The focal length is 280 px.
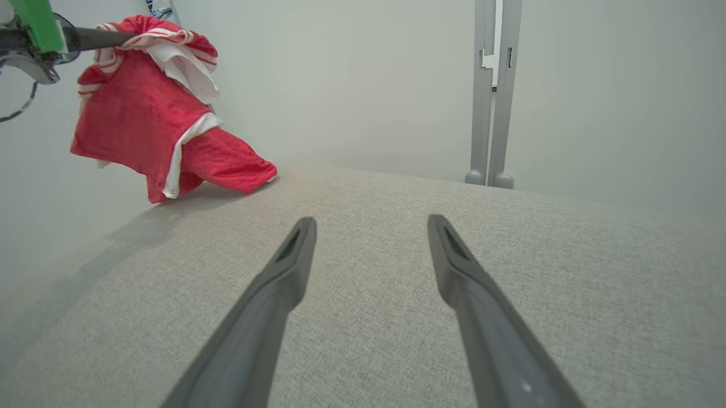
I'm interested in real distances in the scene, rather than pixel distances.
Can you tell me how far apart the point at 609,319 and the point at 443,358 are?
0.11 m

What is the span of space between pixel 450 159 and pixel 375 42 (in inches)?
13.08

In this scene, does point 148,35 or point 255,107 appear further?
point 255,107

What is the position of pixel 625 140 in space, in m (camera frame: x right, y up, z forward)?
(0.488, 0.117, 0.494)

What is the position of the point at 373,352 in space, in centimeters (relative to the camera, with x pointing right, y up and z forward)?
(0.8, -9.5, 17.8)

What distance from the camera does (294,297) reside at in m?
0.08

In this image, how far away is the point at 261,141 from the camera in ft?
3.41

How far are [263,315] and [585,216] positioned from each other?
1.032 feet

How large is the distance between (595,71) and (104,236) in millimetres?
849

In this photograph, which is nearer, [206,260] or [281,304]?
[281,304]

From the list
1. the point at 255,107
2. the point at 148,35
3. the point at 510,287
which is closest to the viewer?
the point at 510,287

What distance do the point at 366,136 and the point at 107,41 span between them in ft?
1.89

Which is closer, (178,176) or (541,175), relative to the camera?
(178,176)

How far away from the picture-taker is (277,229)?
1.067 ft

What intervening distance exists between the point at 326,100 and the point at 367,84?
145 mm

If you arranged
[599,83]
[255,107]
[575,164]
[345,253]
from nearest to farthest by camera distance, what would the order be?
1. [345,253]
2. [599,83]
3. [575,164]
4. [255,107]

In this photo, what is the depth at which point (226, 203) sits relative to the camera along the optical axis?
0.42 metres

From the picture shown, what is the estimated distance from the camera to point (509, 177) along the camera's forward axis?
2.110ft

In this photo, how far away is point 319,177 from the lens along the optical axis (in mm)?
449

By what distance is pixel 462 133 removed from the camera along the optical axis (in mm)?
648

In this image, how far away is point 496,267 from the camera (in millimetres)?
221

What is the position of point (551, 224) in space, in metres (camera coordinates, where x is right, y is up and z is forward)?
(0.182, -0.019, 0.262)

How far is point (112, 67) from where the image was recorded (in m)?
0.34
